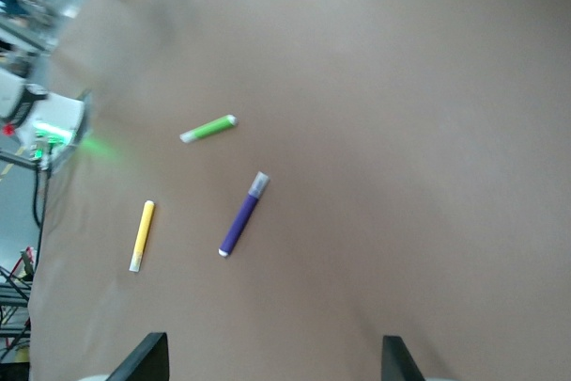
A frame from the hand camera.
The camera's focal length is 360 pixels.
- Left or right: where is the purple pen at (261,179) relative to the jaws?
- left
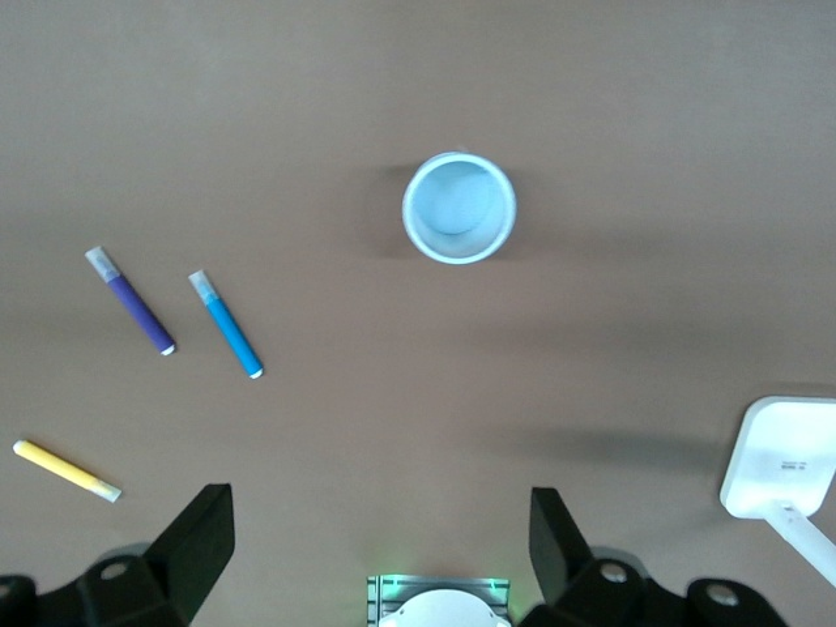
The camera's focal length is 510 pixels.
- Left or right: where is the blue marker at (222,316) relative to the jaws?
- left
